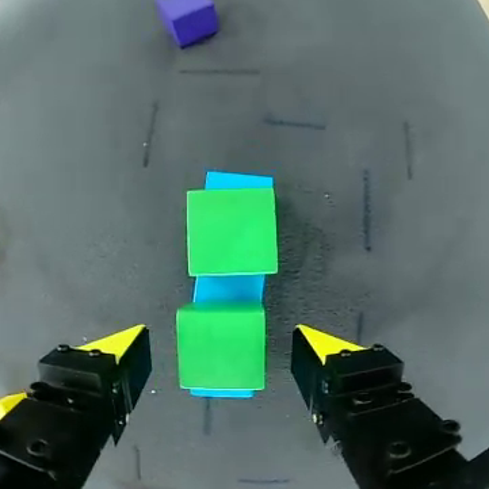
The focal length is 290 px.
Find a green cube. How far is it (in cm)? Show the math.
Location: (229, 222)
Edge pixels: (187, 233), (275, 231)
Apparent size = √((275 − 187)² + (233 − 231)²) = 88 px
Physical size ≈ 3.0 cm
Distance = focal length × physical size ÷ apparent size = 290 × 3.0 ÷ 88 = 9.9 cm
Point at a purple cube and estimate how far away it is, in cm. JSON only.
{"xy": [187, 12], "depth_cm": 14.2}
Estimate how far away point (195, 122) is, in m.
0.162
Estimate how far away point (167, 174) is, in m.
0.159
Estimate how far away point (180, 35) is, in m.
0.158
